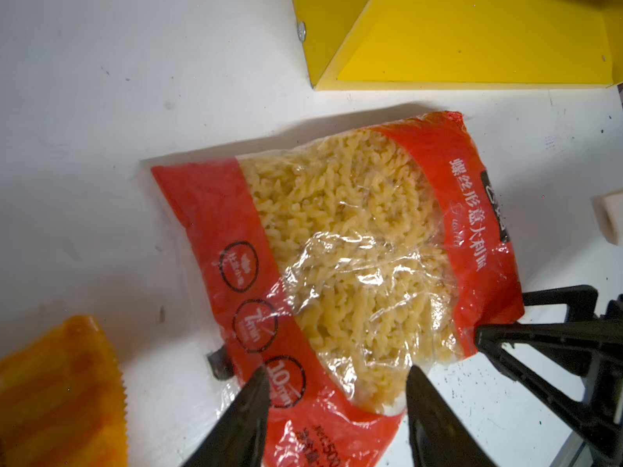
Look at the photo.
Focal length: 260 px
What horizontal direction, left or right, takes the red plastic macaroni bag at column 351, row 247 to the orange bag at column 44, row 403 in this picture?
Left
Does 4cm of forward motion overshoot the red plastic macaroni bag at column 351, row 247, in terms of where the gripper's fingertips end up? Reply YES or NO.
NO
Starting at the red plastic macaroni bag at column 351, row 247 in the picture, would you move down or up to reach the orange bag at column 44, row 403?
Down
